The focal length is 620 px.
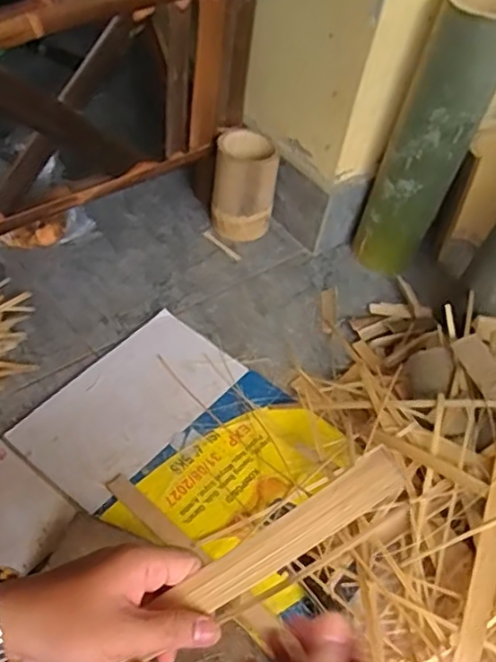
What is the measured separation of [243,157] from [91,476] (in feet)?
1.63

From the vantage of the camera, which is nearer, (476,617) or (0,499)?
(476,617)

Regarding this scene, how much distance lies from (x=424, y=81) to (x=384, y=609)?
1.952 ft

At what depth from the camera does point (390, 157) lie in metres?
0.88

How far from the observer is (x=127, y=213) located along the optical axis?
38.40 inches

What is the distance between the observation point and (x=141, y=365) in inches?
30.38

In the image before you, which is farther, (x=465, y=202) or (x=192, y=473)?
(x=465, y=202)

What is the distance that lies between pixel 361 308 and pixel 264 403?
8.83 inches

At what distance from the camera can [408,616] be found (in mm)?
581

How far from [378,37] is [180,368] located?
0.43 m

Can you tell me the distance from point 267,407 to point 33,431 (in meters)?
0.28

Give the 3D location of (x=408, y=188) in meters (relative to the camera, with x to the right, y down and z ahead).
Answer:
(0.198, -0.169, 0.868)

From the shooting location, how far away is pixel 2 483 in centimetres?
64.0

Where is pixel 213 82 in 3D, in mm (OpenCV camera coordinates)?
(-52, -309, 875)

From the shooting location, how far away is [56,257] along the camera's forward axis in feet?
2.93

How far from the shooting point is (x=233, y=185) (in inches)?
36.15

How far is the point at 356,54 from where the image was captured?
801 mm

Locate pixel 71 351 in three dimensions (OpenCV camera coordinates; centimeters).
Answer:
(-22.8, 3.0, 78.5)

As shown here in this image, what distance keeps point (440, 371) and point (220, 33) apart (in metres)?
0.49

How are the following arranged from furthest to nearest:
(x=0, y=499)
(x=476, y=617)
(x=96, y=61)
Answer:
(x=96, y=61) → (x=0, y=499) → (x=476, y=617)

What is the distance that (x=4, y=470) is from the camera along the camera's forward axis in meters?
0.65

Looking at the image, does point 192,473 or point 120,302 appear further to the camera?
point 120,302

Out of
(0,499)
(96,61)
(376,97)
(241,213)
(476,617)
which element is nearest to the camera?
(476,617)
